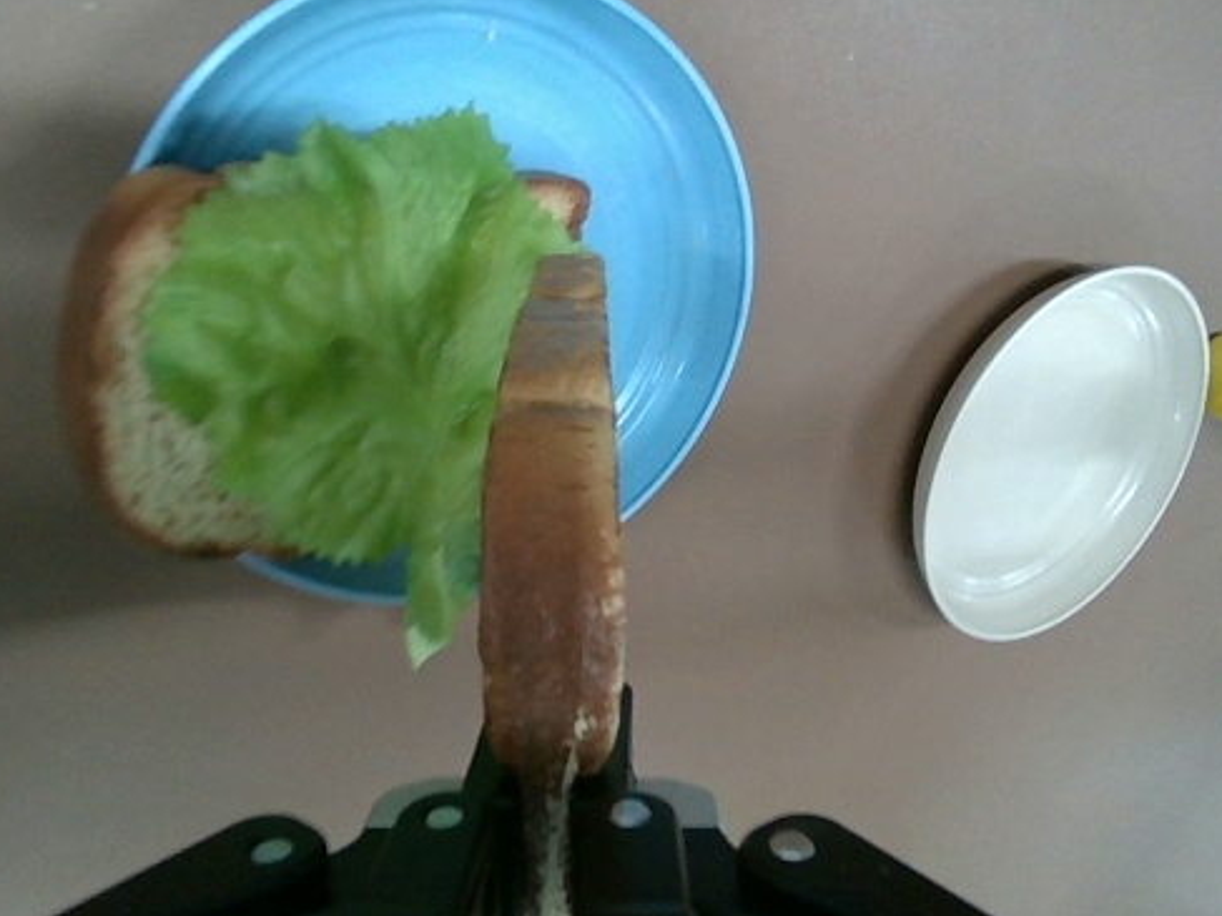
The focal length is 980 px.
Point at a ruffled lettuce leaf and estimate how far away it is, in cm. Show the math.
Pixel: (329, 317)
Opposite edges: (284, 544), (405, 124)
Apparent span = sqrt((405 - 284)^2 + (544 - 124)^2) = 437 px
True span: about 11.5 cm
Depth = focal length * true span / apparent span = 980 * 11.5 / 437 = 25.8 cm
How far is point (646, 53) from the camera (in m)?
0.30
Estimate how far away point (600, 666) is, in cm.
11.5
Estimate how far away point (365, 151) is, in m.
0.24
